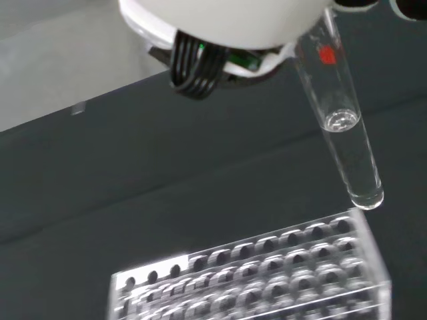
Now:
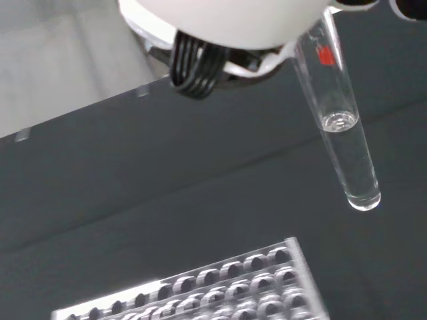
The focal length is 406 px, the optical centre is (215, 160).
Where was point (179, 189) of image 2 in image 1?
[227, 162]
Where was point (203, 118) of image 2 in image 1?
[250, 93]
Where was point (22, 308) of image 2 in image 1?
[78, 272]
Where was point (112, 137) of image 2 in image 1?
[158, 112]
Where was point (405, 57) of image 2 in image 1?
out of view
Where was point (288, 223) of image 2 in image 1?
[342, 196]
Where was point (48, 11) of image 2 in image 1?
out of view
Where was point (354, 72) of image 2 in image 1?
[409, 45]
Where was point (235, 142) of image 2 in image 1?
[284, 116]
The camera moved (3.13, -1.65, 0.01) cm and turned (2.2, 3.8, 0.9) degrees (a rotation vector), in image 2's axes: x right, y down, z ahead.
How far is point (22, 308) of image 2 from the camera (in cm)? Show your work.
Same point in image 1: (78, 272)
Lens distortion: small
With the camera's turn undone = (78, 272) rotated by (-2.2, -3.8, -0.9) degrees = (47, 294)
Parallax in x = 47 − 22 = 25 px
Pixels from centre = 47 − 215 = -168 px
Depth = (focal length × move right − pixels from centre × move ahead) ÷ parallax = (406 × 3.13 − (-168) × 0.01) ÷ 25 = (1270.78 − (-1.68)) ÷ 25 = 1272.46 ÷ 25 = 50.9 cm
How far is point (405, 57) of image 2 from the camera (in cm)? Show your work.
Same point in image 1: out of view, so can't triangulate
Depth ≈ 66.6 cm
